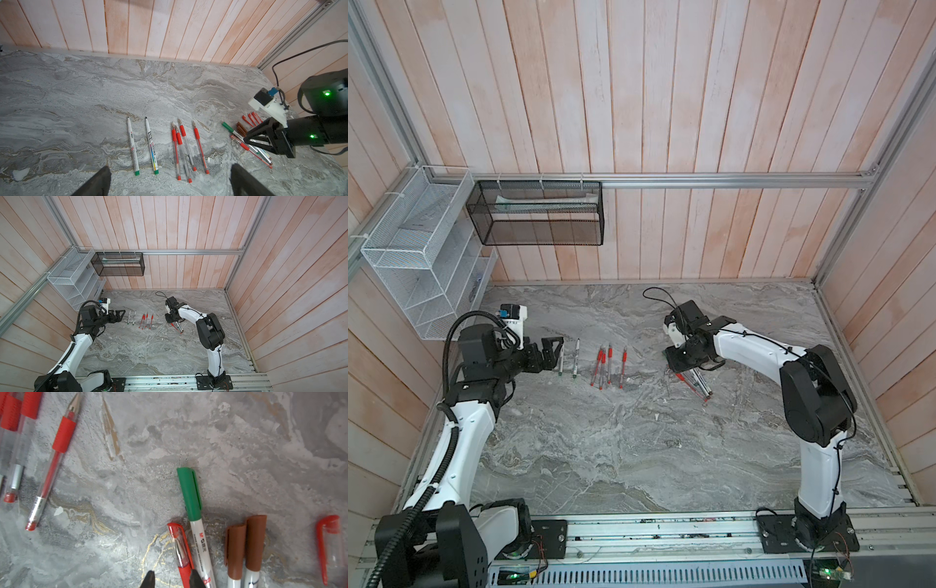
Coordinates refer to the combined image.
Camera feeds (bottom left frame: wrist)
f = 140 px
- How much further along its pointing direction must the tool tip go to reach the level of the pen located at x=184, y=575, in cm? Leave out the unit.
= 1.9
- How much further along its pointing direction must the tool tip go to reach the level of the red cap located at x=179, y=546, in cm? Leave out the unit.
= 3.1
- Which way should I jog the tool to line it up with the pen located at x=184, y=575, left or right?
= right
